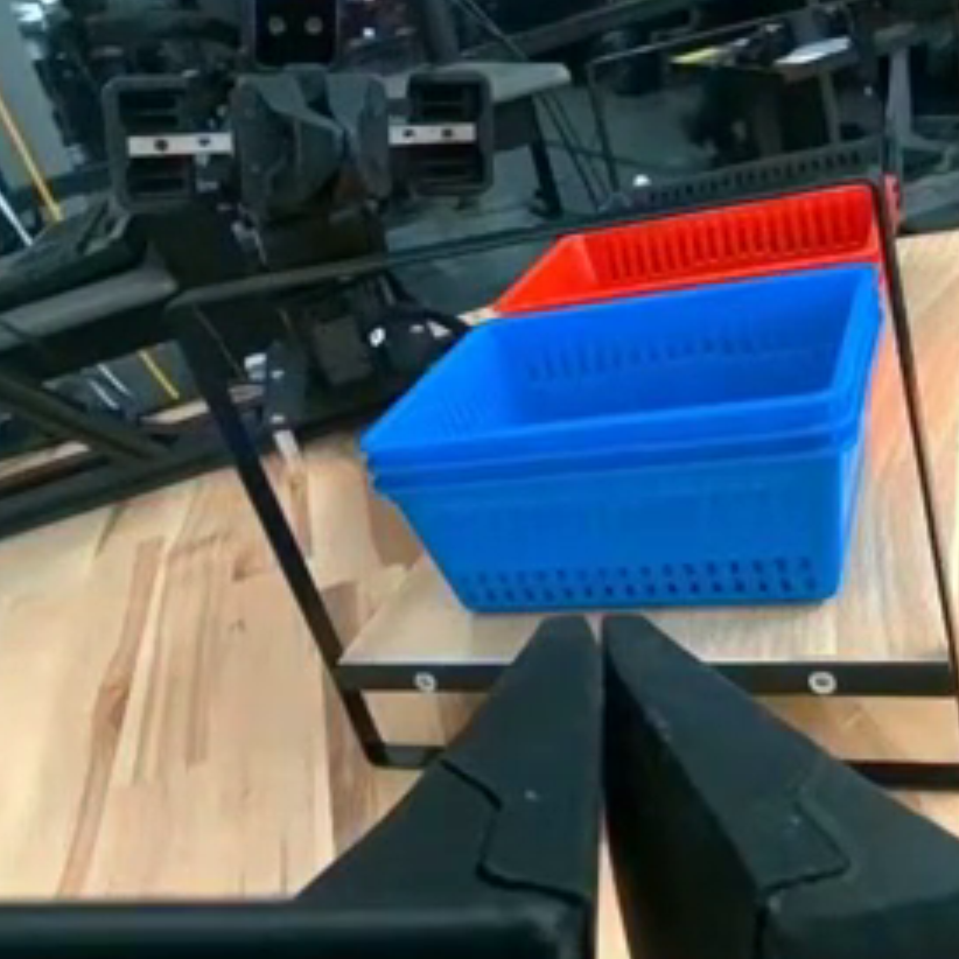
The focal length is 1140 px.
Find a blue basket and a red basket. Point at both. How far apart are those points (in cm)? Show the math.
Blue basket: at (617, 505), depth ~ 34.3 cm
Red basket: at (803, 232), depth ~ 50.9 cm
Offset in the image plane ~ 15.4 cm
Depth offset = 50.9 - 34.3 = 16.6 cm
Distance = sqrt(offset in the image plane**2 + depth offset**2) = sqrt(15.4**2 + 16.6**2) = 22.6 cm
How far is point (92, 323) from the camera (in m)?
1.092
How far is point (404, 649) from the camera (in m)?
0.388
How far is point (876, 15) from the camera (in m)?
2.494
